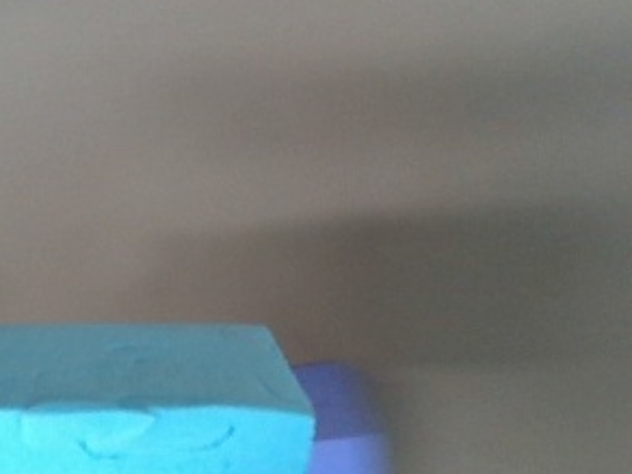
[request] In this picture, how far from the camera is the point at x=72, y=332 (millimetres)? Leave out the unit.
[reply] 162
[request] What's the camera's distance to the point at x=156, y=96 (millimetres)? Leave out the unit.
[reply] 316
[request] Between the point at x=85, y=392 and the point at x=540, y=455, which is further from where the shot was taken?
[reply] point at x=540, y=455
